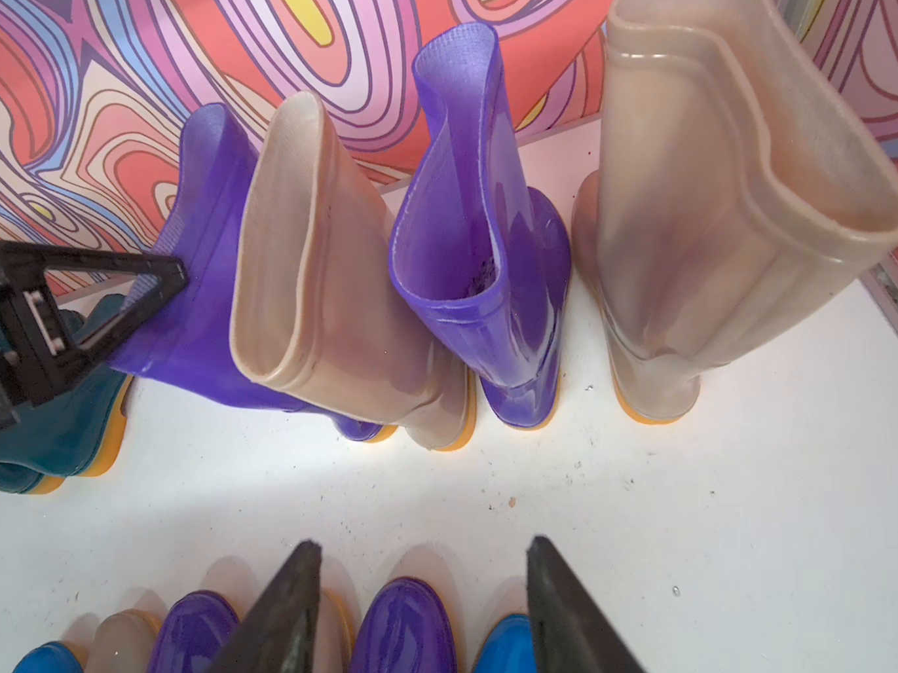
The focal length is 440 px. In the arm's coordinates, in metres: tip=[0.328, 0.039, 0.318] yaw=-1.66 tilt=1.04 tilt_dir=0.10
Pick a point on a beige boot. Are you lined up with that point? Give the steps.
Beige boot: at (745, 200)
Spot straight below the gripper: (543, 590)
Error right in the image ~ 0.106 m
Error up in the image ~ 0.110 m
Image right, in the arm's axes = (cos(yaw), sin(yaw)) = (cos(-1.66), sin(-1.66)) = (-0.089, -0.996)
Image up, in the arm's axes = (-sin(yaw), cos(yaw)) = (0.996, -0.089)
Move = error right * image right + error up * image up = 0.106 * (-0.089, -0.996) + 0.110 * (0.996, -0.089) = (0.100, -0.115) m
New position = tip + move = (0.328, 0.039) + (0.100, -0.115) = (0.428, -0.076) m
Length of the move = sqrt(0.100**2 + (-0.115)**2) = 0.152 m
Lined up (within 0.02 m)? 0.152 >= 0.02, so no
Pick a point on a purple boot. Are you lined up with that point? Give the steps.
Purple boot: at (173, 352)
Spot straight below the gripper: (543, 590)
Error right in the image ~ -0.161 m
Error up in the image ~ 0.098 m
Image right, in the arm's axes = (cos(yaw), sin(yaw)) = (cos(-1.66), sin(-1.66)) = (-0.089, -0.996)
Image up, in the arm's axes = (-sin(yaw), cos(yaw)) = (0.996, -0.089)
Move = error right * image right + error up * image up = -0.161 * (-0.089, -0.996) + 0.098 * (0.996, -0.089) = (0.112, 0.152) m
New position = tip + move = (0.328, 0.039) + (0.112, 0.152) = (0.440, 0.191) m
Length of the move = sqrt(0.112**2 + 0.152**2) = 0.189 m
Lined up (within 0.02 m)? 0.189 >= 0.02, so no
